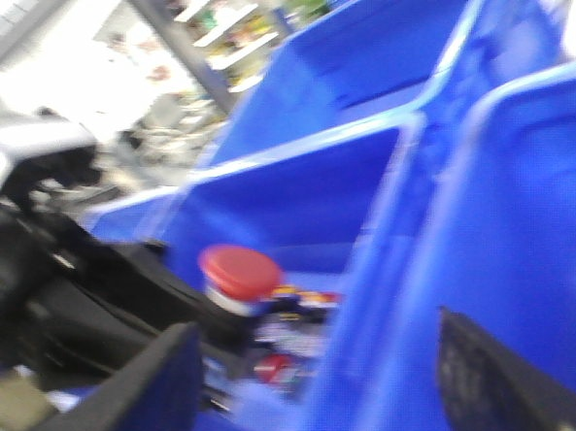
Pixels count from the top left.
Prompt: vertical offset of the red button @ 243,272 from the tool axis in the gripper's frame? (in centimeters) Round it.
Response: down 2 cm

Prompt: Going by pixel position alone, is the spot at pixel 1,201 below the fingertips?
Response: no

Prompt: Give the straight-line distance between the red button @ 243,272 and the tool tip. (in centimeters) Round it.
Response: 10 cm

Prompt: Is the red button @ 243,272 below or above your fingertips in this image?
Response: above

